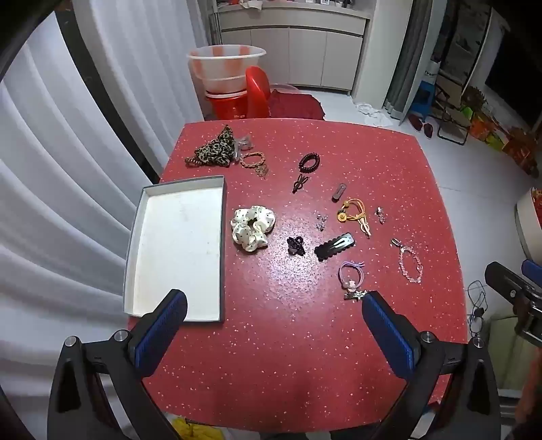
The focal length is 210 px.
what is distance of the spot at pixel [176, 202] to the camera
A) 26.0 cm B) 44.0 cm
B)
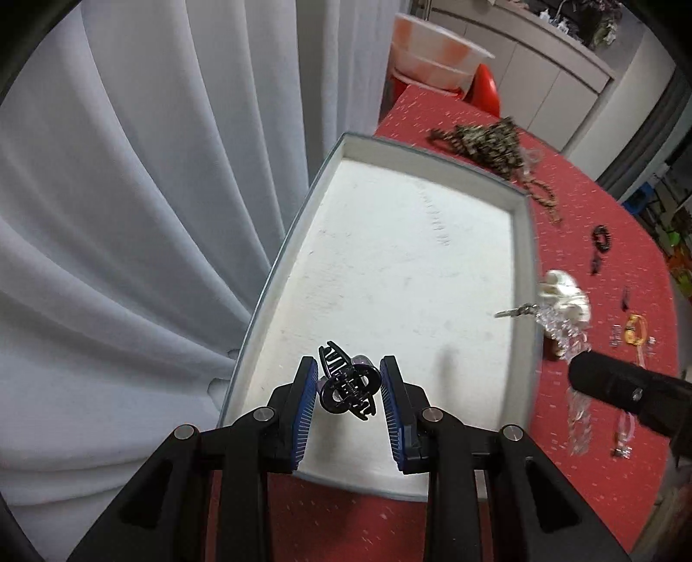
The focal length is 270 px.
what is distance of the spot at pixel [530, 324] to the camera
A) 18.7 cm B) 29.6 cm
A)
